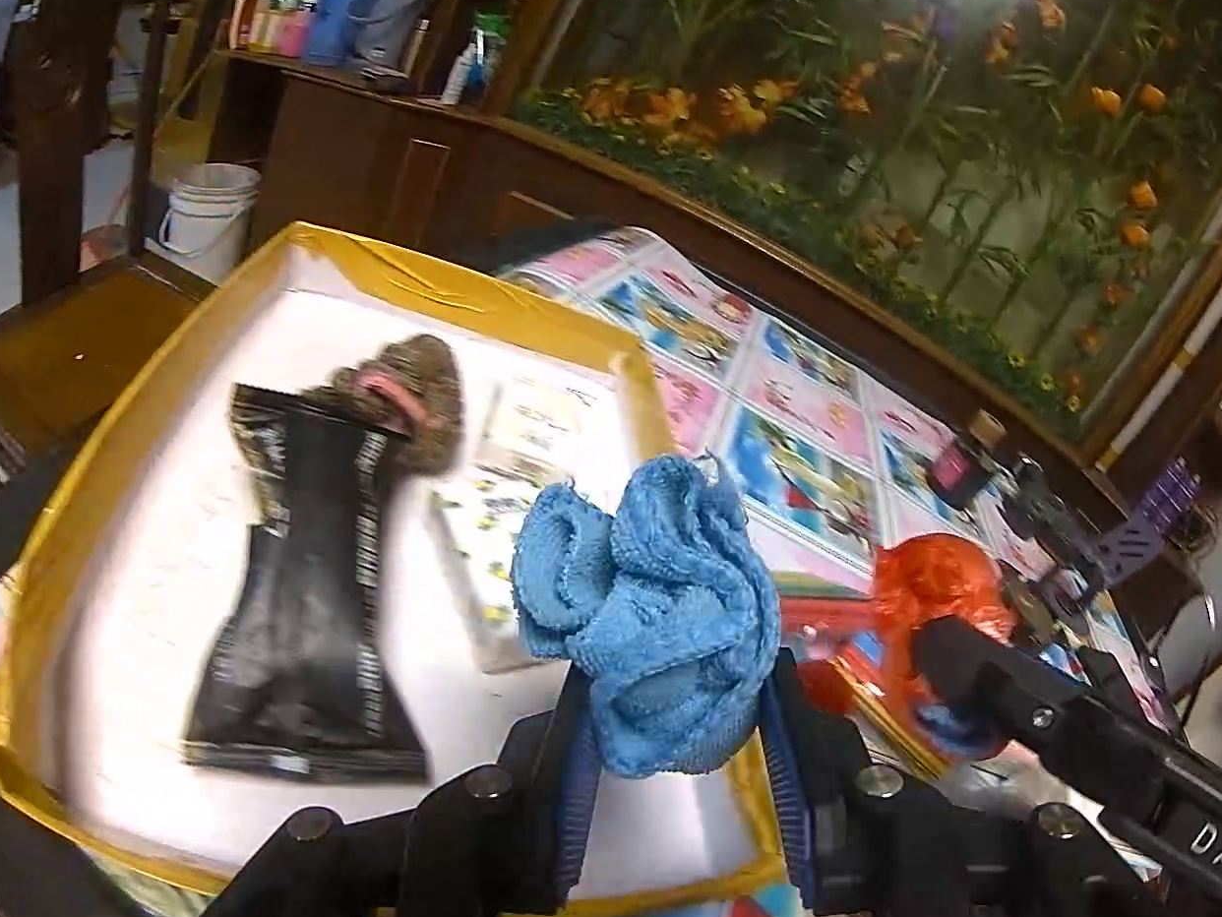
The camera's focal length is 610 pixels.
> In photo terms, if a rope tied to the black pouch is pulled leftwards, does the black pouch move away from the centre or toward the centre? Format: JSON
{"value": "away from the centre"}
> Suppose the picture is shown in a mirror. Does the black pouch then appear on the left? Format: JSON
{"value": "no"}
